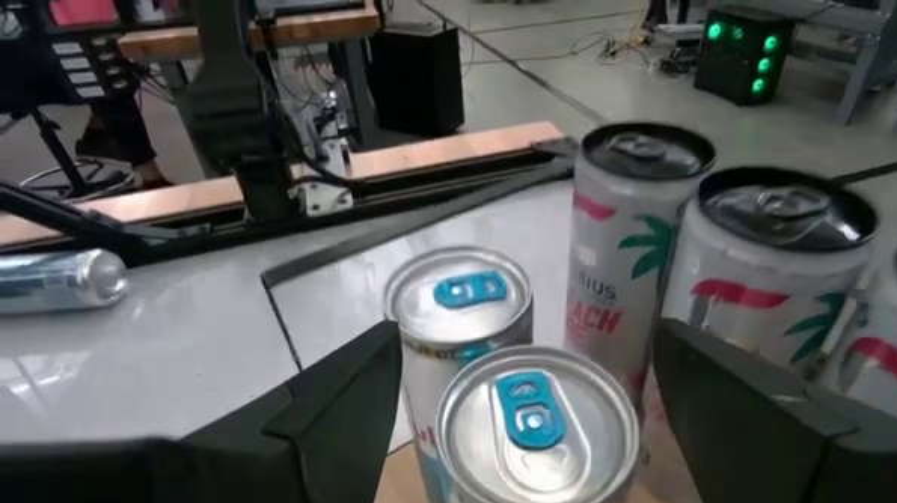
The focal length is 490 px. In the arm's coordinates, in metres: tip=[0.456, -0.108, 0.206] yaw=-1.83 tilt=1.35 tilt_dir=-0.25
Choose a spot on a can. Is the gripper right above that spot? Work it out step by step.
Can: pixel (537, 414)
Going straight down, the gripper lands at: (526, 432)
Error right in the image ≈ 0.004 m
Error up in the image ≈ 0.005 m
Image right, in the arm's axes = (cos(yaw), sin(yaw)) = (cos(-1.83), sin(-1.83)) = (-0.256, -0.967)
Image up, in the arm's axes = (-sin(yaw), cos(yaw)) = (0.967, -0.256)
Move = error right * image right + error up * image up = 0.004 * (-0.256, -0.967) + 0.005 * (0.967, -0.256) = (0.004, -0.005) m
Target = tip + move = (0.456, -0.108) + (0.004, -0.005) = (0.460, -0.113) m
Distance to move = sqrt(0.004^2 + (-0.005)^2) = 0.006 m
Lined up (within 0.02 m)? 0.006 < 0.02, so yes
